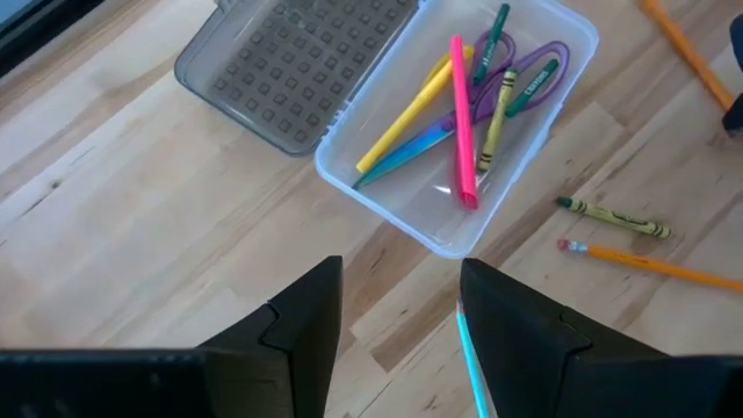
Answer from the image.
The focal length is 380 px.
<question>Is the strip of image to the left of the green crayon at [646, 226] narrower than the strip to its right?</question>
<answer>No.</answer>
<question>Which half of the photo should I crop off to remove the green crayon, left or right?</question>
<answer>Right.</answer>
